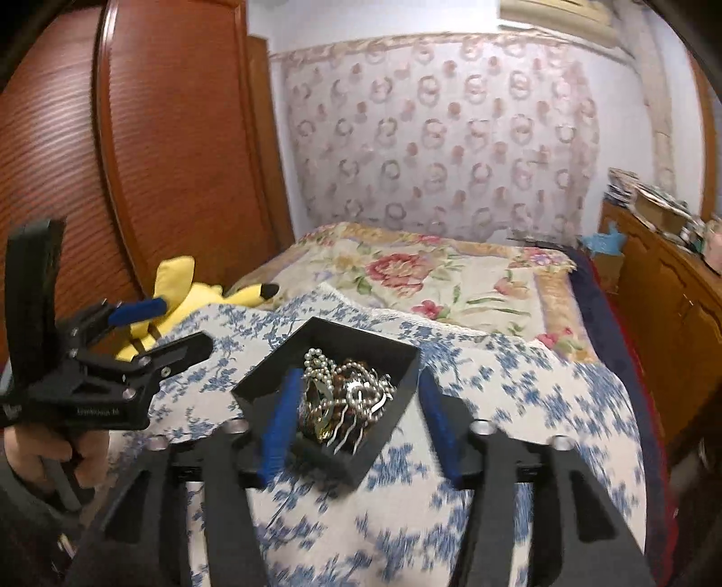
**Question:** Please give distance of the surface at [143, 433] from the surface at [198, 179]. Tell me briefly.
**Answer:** Straight line: 957 millimetres.

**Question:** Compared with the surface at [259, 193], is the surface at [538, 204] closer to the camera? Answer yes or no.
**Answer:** no

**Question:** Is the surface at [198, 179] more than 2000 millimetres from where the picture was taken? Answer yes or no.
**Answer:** no

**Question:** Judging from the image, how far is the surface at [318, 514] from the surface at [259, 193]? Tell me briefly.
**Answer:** About 1322 millimetres, straight-line.

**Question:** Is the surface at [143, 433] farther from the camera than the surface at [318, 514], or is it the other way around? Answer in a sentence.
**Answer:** I think the surface at [143, 433].

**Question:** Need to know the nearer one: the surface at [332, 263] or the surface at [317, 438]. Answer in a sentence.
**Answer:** The nearer one is the surface at [317, 438].

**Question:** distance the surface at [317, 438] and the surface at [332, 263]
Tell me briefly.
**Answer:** Roughly 991 millimetres in a straight line.

